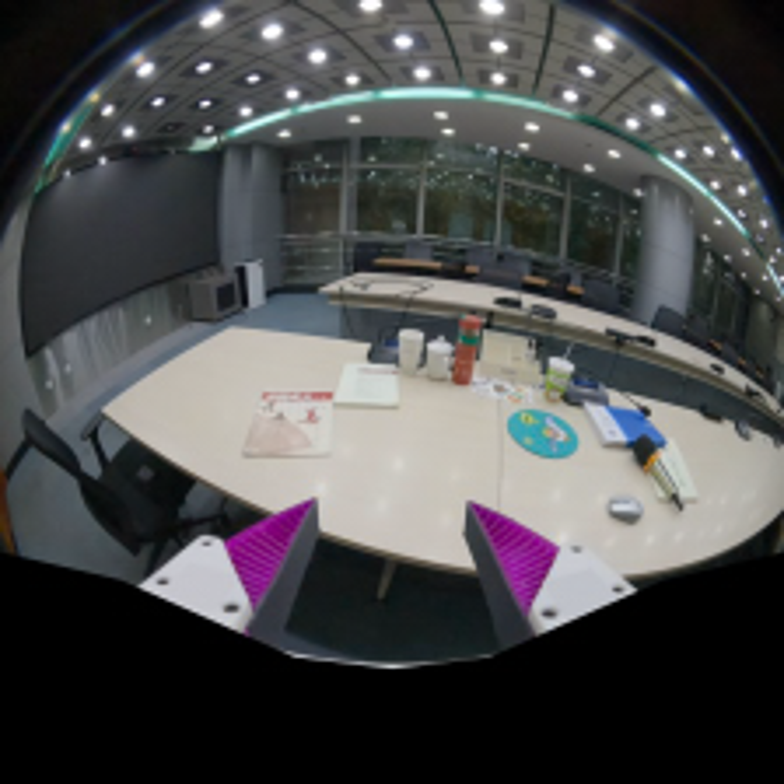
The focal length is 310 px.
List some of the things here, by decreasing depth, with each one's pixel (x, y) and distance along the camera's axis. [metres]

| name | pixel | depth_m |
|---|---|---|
| black office chair | [414, 250] | 4.366 |
| black office chair | [365, 253] | 3.957 |
| black office chair | [596, 295] | 2.932 |
| black office chair | [449, 271] | 2.896 |
| black office chair | [488, 274] | 2.745 |
| white cup | [411, 341] | 0.965 |
| white notebook | [358, 383] | 0.963 |
| white cup | [439, 355] | 0.957 |
| red bottle | [470, 327] | 0.899 |
| green and white cup | [558, 372] | 0.854 |
| blue folder | [635, 425] | 0.768 |
| teal round mat | [551, 435] | 0.766 |
| red and white magazine | [285, 425] | 0.766 |
| silver computer mouse | [628, 509] | 0.486 |

